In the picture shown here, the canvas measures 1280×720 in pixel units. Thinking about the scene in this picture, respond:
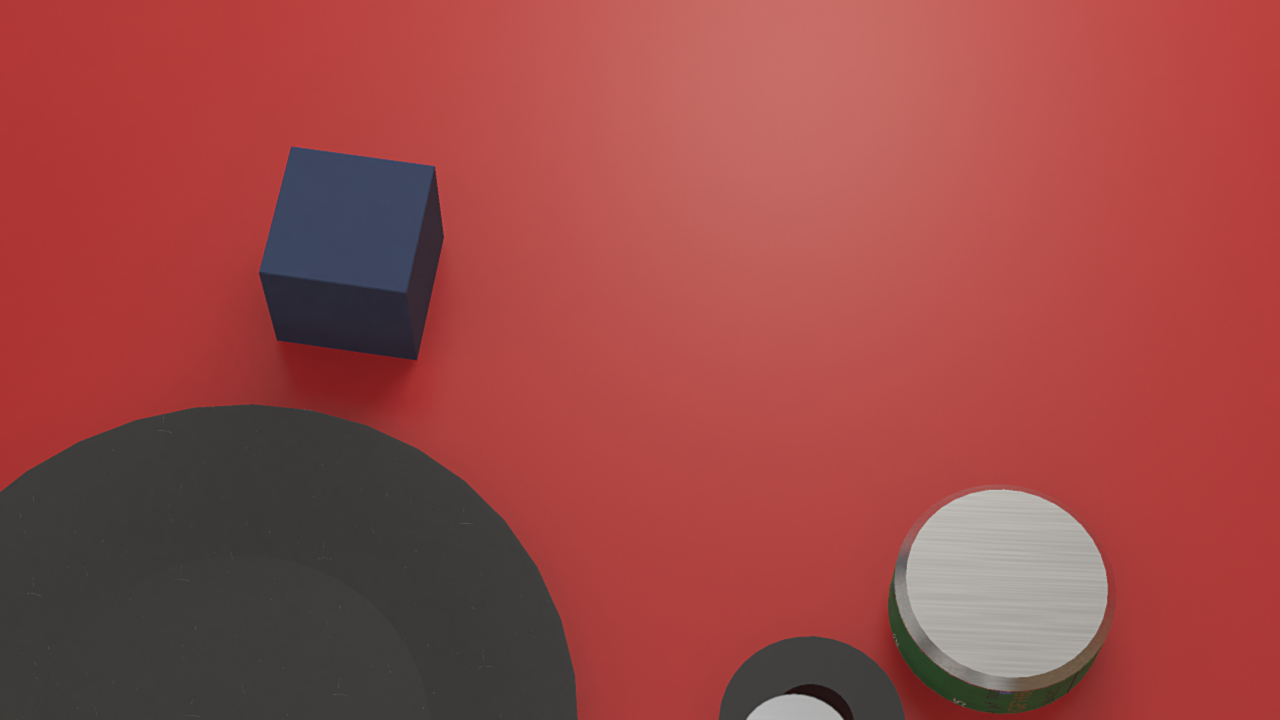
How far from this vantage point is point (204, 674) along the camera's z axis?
3.124 ft

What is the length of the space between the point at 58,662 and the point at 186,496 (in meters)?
0.081

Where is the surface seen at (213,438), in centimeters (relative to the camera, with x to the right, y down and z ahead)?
(-17.0, 3.1, 98.0)

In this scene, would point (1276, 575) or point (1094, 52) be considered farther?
point (1094, 52)

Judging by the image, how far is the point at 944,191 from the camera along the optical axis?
1.058 metres

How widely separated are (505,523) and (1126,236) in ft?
0.979

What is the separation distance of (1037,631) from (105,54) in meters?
0.479

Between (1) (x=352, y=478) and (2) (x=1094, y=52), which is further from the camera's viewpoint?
(2) (x=1094, y=52)

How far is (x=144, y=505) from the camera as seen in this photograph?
0.975m

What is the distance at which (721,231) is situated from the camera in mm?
1048

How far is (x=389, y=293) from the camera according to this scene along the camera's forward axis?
38.11 inches

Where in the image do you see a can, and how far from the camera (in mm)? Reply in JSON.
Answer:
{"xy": [1001, 599], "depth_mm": 936}

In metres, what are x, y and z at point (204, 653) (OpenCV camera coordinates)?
(-0.169, 0.114, 0.956)

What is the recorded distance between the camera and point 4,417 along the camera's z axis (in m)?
1.005

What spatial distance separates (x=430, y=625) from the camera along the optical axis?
0.958 m

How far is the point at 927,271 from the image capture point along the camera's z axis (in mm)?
1040

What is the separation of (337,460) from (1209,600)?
0.350 metres
